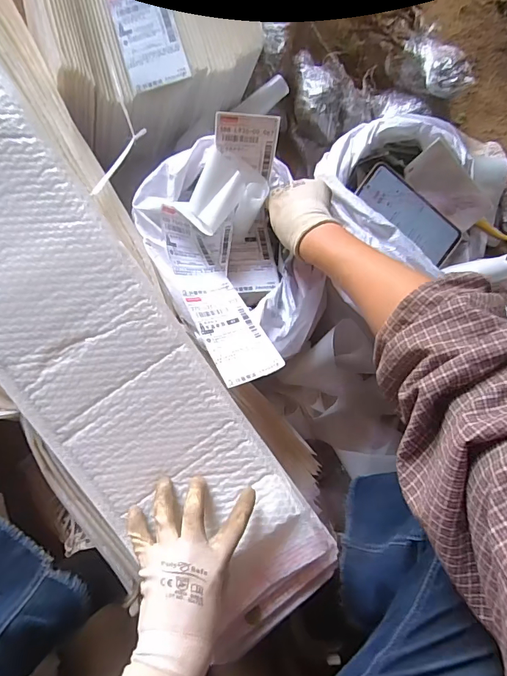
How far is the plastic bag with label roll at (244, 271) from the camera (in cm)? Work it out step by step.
Endpoints: (215, 117), (284, 366)
Physical span ~ 32.4 cm
Span in the image = sqrt((284 - 215)**2 + (366 - 117)**2) = 258 px
Focal length ~ 420 px
Distance = focal length * physical span / span in the image = 420 * 32.4 / 258 = 52.7 cm
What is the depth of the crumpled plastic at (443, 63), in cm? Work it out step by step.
Endpoints: (404, 76), (474, 76)
Physical span ~ 10.7 cm
Span in the image = 474 - 404 = 70 px
Distance = focal length * physical span / span in the image = 420 * 10.7 / 70 = 64.2 cm
